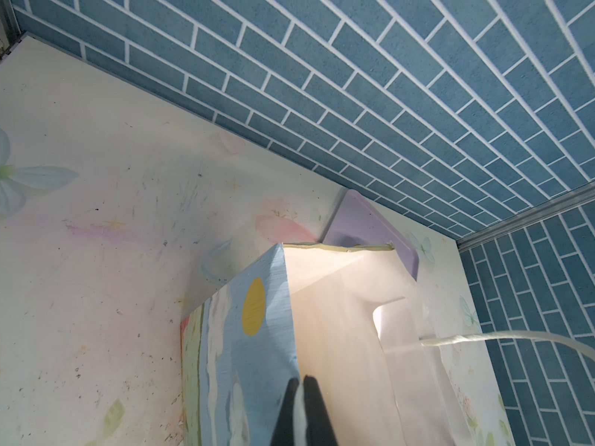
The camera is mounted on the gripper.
**Question:** Give me the depth of the surface at (509, 135). [centimeters] Return JSON.
**Answer:** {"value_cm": 54.1}

**Question:** Could you estimate how far the surface at (198, 327) is from the camera (centimeters)? Return JSON.
**Answer:** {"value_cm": 23.2}

**Question:** What's the camera's distance to the surface at (281, 131) (centimeters)? Return JSON.
**Answer:** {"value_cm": 54.2}

**Question:** Quick one: depth of the surface at (221, 381) (centimeters)? Return JSON.
**Answer:** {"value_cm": 15.4}

